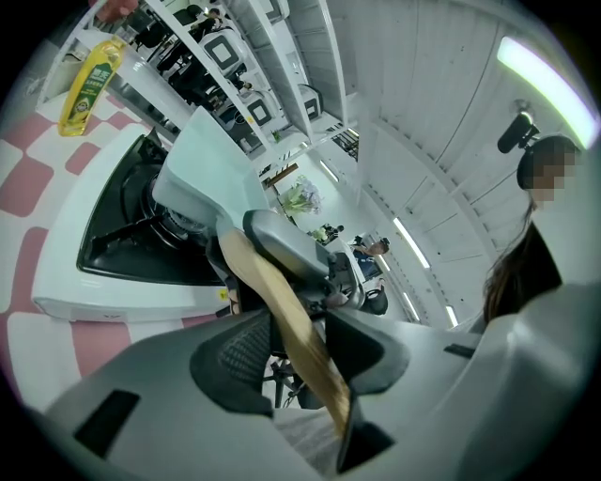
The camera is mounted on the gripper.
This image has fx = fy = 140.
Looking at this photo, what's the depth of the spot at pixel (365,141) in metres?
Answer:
It's 2.21 m away.
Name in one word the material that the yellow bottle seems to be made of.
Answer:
Plastic
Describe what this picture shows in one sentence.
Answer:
A fisheye view from a gripper shows it holding a long wooden utensil beside a stove on a pink-and-white checked surface, with a yellow bottle nearby and a large white room with people in the background.
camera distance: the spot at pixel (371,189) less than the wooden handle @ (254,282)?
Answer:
No.
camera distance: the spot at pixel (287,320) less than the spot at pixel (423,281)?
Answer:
Yes.
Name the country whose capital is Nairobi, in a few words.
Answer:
Kenya
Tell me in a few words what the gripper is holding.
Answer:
A long wooden handle
